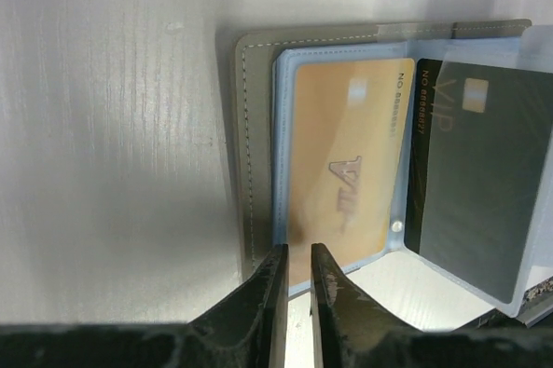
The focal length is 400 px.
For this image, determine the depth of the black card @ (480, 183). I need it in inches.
around 5.8 in
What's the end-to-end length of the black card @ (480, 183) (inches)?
around 3.2 in
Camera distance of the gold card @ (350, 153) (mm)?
around 150 mm
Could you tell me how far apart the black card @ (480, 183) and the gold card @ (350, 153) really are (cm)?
around 4.9 cm
